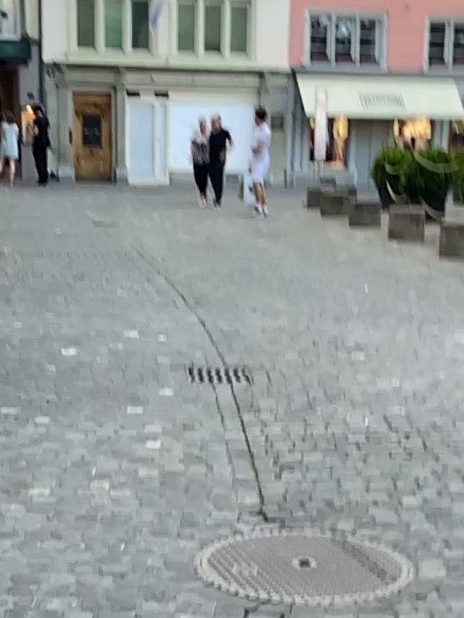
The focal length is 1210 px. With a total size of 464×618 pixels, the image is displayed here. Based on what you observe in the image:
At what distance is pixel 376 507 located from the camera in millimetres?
4511

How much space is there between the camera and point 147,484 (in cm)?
476

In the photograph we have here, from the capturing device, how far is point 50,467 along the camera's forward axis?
16.1ft

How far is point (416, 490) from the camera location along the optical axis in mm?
4719
